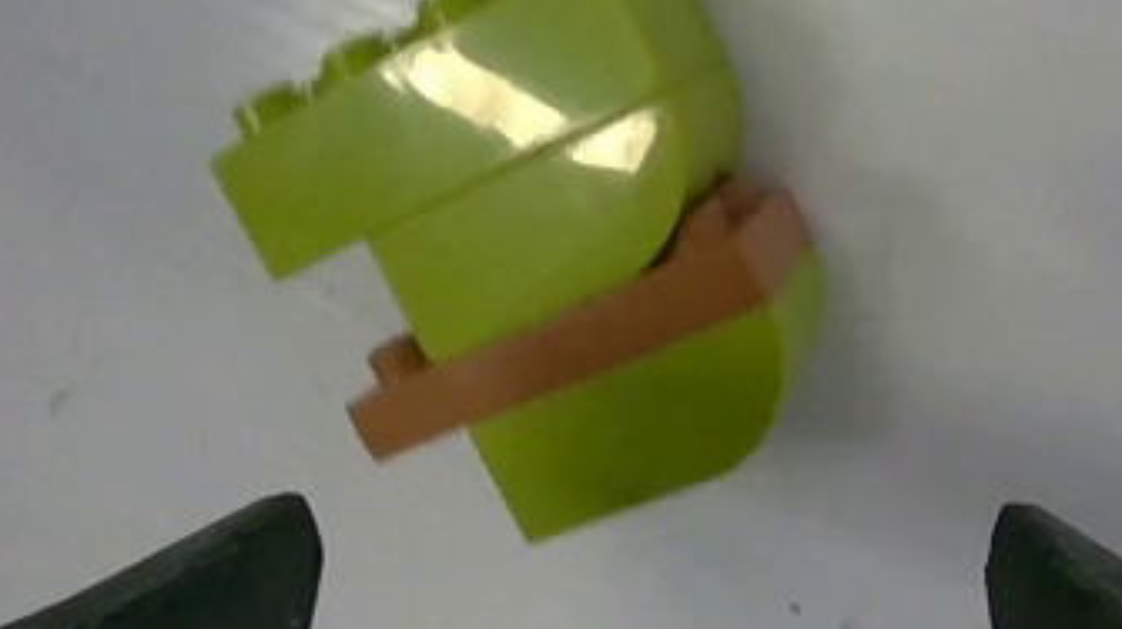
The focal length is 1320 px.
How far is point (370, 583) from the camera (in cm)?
23.2
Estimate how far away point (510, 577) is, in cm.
22.4
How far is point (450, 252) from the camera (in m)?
0.170
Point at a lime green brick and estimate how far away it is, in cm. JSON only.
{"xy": [514, 65], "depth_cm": 15.9}
